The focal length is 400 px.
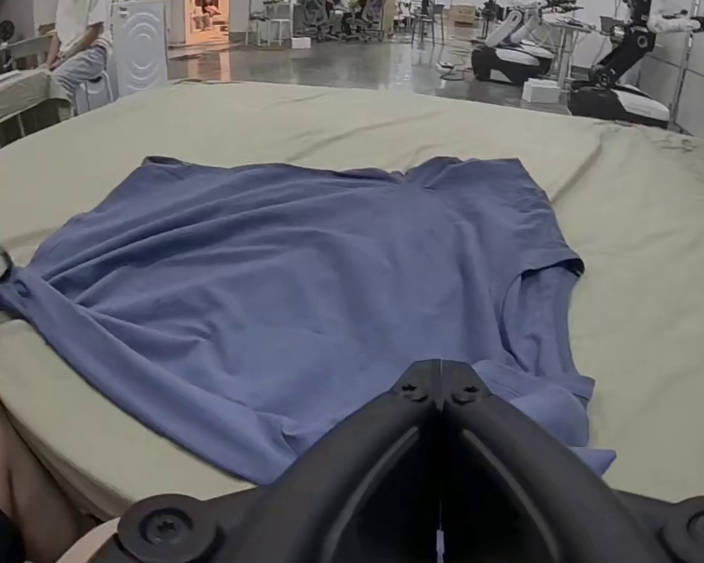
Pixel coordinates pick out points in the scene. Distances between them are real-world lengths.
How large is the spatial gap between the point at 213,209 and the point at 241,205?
0.122 ft

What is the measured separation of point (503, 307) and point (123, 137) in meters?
0.85

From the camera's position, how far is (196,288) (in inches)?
14.90

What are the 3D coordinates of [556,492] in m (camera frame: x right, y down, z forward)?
(0.036, 0.044, 0.065)

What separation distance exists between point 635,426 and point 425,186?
0.42 meters

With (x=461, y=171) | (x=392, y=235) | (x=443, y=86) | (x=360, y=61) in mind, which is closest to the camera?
(x=392, y=235)

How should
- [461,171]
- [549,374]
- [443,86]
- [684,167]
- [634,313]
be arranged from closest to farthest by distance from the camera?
[549,374]
[634,313]
[461,171]
[684,167]
[443,86]

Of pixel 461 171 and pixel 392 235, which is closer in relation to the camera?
pixel 392 235

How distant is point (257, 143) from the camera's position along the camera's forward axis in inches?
27.93

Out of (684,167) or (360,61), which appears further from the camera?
(360,61)

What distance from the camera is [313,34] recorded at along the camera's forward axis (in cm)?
601.3

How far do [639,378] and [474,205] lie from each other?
1.018 ft

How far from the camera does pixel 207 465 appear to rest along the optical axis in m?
0.24

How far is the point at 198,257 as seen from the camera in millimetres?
419

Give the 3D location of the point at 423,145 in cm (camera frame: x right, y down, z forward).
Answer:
(12.9, -25.1, 69.8)

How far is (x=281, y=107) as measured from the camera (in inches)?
36.83

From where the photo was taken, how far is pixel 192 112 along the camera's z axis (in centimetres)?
91.4

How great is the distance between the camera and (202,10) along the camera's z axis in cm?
651.5

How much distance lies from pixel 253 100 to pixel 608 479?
1.09 meters

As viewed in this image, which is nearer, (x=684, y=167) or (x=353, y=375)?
(x=353, y=375)

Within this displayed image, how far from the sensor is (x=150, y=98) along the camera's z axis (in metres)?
1.08

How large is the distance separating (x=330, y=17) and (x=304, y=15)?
1.517 feet

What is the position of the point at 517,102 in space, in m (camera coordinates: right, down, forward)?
(1.379, -1.510, 2.925)
